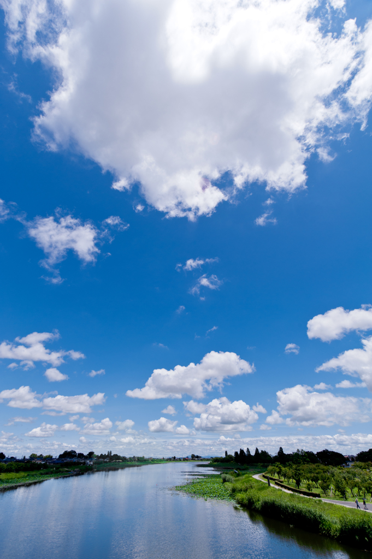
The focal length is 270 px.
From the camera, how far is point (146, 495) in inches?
3024

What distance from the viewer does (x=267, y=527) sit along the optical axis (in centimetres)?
4228

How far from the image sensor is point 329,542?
110ft

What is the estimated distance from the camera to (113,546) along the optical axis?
35562mm

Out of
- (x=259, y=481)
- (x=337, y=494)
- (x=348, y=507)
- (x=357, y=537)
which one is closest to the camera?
(x=357, y=537)

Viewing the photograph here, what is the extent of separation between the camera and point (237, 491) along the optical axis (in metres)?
70.8

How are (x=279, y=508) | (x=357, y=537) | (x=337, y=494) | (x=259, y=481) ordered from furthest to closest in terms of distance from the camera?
(x=259, y=481), (x=337, y=494), (x=279, y=508), (x=357, y=537)

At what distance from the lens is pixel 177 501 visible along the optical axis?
65.9m

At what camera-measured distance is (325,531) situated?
35.5 meters

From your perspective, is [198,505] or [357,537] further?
[198,505]

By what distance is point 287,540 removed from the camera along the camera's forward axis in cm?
3606

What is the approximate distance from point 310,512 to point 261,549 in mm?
10542

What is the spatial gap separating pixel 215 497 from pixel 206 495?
4.64 metres

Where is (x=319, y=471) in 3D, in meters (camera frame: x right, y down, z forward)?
(34.82, 50.16, 69.31)

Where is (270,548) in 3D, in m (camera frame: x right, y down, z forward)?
(10.67, 34.13, 33.66)

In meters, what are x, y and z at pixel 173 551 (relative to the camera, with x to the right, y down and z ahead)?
(-1.53, 34.63, 33.81)

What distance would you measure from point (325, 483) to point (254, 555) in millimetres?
31119

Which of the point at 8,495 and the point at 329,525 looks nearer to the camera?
the point at 329,525

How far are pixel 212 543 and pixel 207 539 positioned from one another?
2267mm

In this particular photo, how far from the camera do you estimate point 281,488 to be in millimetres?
64500

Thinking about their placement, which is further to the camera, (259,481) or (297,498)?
(259,481)

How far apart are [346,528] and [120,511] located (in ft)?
148

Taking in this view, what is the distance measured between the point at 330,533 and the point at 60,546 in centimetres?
3579
